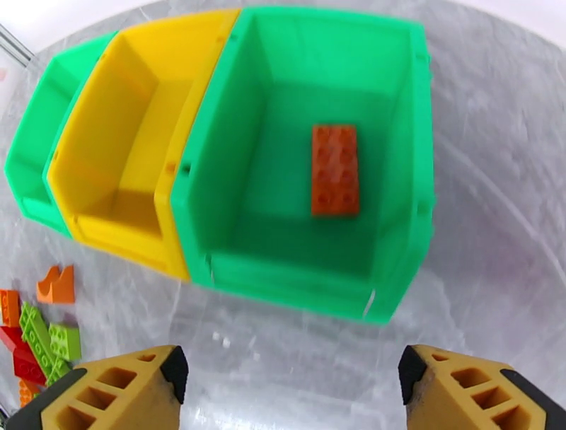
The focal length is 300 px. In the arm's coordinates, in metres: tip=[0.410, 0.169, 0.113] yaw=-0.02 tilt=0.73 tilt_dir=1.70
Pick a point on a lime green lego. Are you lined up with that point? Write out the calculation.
Lime green lego: pixel (66, 339)
Spot straight below the gripper: (314, 326)
Gap right in the image ≈ -0.226 m
Gap up in the image ≈ -0.037 m
Image right, in the arm's axes = (cos(yaw), sin(yaw)) = (cos(-0.02), sin(-0.02)) = (1.000, -0.020)
Image up, in the arm's axes = (-sin(yaw), cos(yaw)) = (0.020, 1.000)
Move = gap right × image right + gap up × image up = -0.226 × (1.000, -0.020) + (-0.037) × (0.020, 1.000) = (-0.227, -0.032) m
New position = tip + move = (0.410, 0.169) + (-0.227, -0.032) = (0.183, 0.137) m
Distance to move = √((-0.227)² + (-0.032)²) = 0.229 m
Lined up (within 0.02 m)? 0.229 ≥ 0.02, so no
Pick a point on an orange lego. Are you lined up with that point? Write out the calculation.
Orange lego: pixel (335, 196)
Spot straight below the gripper: (314, 326)
Gap right in the image ≈ 0.015 m
Gap up in the image ≈ 0.085 m
Image right, in the arm's axes = (cos(yaw), sin(yaw)) = (cos(-0.02), sin(-0.02)) = (1.000, -0.020)
Image up, in the arm's axes = (-sin(yaw), cos(yaw)) = (0.020, 1.000)
Move = gap right × image right + gap up × image up = 0.015 × (1.000, -0.020) + 0.085 × (0.020, 1.000) = (0.017, 0.085) m
New position = tip + move = (0.410, 0.169) + (0.017, 0.085) = (0.427, 0.254) m
Distance to move = √(0.017² + 0.085²) = 0.087 m
Lined up (within 0.02 m)? 0.087 ≥ 0.02, so no
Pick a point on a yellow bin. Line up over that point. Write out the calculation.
Yellow bin: pixel (114, 165)
Spot straight below the gripper: (314, 326)
Gap right in the image ≈ -0.166 m
Gap up in the image ≈ 0.124 m
Image right, in the arm's axes = (cos(yaw), sin(yaw)) = (cos(-0.02), sin(-0.02)) = (1.000, -0.020)
Image up, in the arm's axes = (-sin(yaw), cos(yaw)) = (0.020, 1.000)
Move = gap right × image right + gap up × image up = -0.166 × (1.000, -0.020) + 0.124 × (0.020, 1.000) = (-0.164, 0.127) m
New position = tip + move = (0.410, 0.169) + (-0.164, 0.127) = (0.246, 0.296) m
Distance to move = √((-0.164)² + 0.127²) = 0.207 m
Lined up to begin with (within 0.02 m)? 0.207 ≥ 0.02, so no
